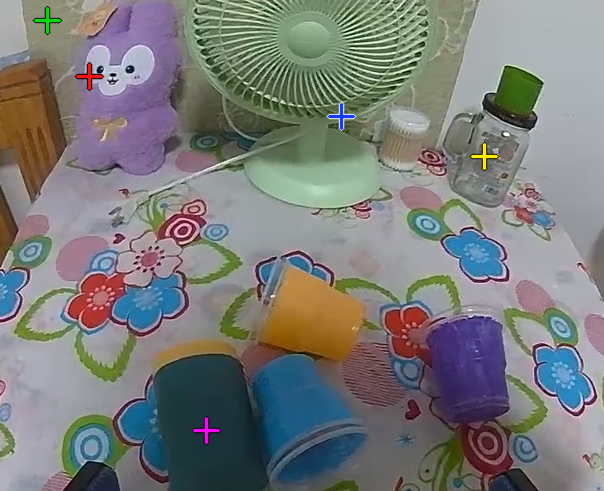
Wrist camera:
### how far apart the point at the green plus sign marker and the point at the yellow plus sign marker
60.1 centimetres

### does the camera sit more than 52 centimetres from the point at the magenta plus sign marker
no

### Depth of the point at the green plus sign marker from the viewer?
48.3 centimetres

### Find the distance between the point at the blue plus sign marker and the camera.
44.1 centimetres

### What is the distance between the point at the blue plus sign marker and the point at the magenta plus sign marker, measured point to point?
32.3 centimetres

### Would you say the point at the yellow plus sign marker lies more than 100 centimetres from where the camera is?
no

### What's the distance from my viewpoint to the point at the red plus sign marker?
48.2 centimetres

